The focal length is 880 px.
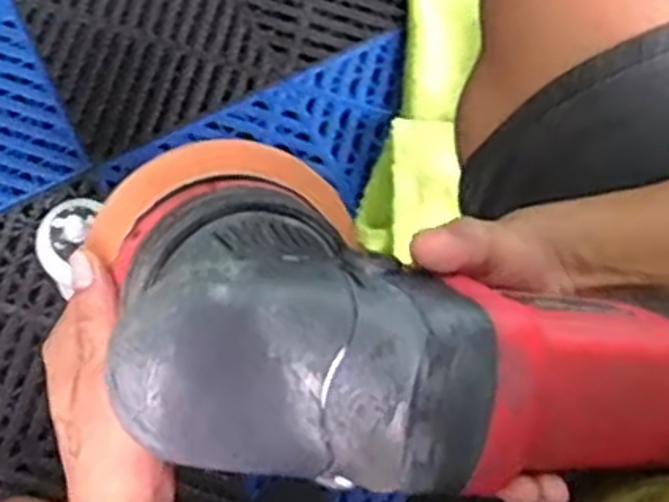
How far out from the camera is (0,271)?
29.25 inches

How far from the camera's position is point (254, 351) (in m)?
0.309

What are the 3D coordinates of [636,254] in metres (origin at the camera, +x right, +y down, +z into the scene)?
(0.131, -0.002, 0.437)

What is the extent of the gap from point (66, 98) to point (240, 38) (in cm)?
17.8

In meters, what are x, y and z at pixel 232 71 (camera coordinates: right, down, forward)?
(-0.098, -0.171, 0.832)

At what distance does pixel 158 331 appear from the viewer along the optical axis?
295mm

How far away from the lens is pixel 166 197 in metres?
0.400

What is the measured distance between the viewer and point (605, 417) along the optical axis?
0.369m

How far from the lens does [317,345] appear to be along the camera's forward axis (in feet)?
1.038

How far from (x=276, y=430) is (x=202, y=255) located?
3.25 inches

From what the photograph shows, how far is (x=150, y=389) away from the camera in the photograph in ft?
0.966

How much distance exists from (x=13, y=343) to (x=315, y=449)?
1.608ft

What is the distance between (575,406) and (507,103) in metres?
0.204

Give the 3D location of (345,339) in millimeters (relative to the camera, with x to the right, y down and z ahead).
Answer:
(2, 30, 321)

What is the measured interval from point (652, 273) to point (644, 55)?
0.115m

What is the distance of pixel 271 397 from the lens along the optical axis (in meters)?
0.315

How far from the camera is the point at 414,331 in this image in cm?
32.5
